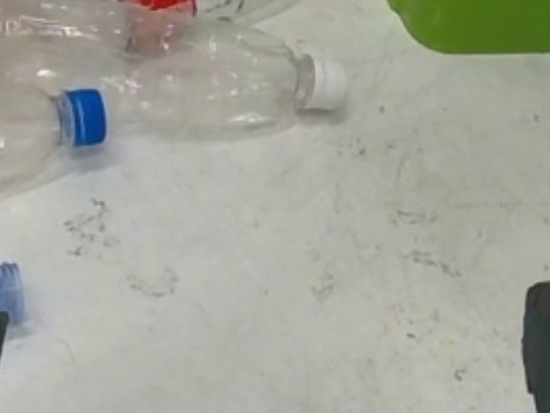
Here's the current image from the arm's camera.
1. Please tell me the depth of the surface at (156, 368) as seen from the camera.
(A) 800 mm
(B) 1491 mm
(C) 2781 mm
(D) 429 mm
D
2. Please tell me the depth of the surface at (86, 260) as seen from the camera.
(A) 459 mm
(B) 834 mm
A
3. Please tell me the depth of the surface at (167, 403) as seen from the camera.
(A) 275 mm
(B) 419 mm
B
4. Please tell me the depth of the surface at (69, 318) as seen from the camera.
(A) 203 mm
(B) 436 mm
B
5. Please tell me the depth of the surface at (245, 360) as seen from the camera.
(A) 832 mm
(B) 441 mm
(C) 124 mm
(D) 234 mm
B
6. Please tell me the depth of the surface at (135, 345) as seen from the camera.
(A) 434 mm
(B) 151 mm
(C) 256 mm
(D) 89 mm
A
